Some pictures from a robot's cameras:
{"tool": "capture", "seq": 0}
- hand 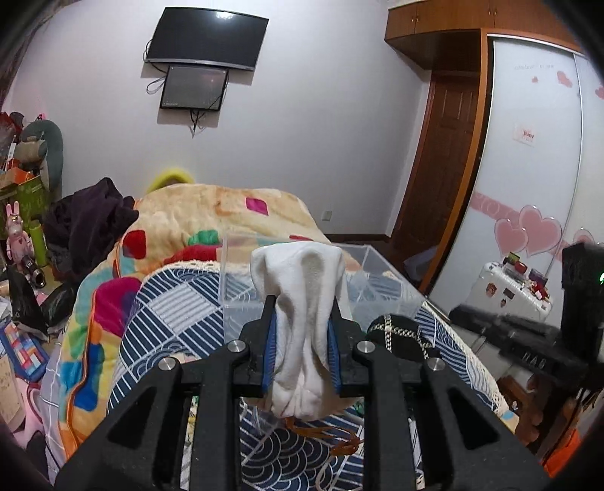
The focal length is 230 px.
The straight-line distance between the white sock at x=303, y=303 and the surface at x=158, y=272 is 0.32 m.
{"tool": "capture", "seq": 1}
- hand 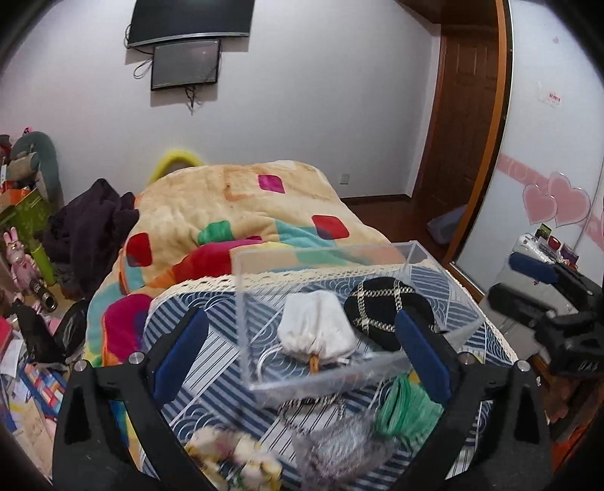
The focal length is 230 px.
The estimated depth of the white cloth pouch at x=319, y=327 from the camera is 0.22 m.
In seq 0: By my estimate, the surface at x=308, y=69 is 1.32 m from the camera.
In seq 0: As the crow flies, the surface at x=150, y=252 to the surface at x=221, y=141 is 1.06 m.
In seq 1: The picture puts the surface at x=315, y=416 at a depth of 0.17 m.
